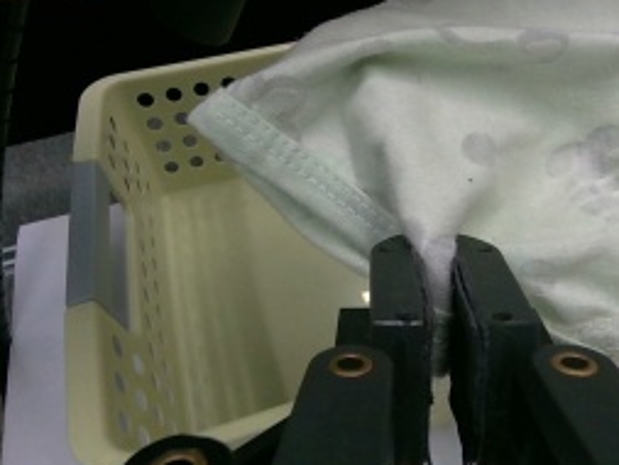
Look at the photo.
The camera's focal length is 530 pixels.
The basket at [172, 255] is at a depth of 32cm.
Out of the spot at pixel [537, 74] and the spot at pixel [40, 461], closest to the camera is the spot at pixel [537, 74].
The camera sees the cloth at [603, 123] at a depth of 12cm.
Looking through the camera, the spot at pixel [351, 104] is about 12cm away.
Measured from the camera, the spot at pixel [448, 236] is 11cm away.
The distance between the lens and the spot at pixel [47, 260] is 33cm.
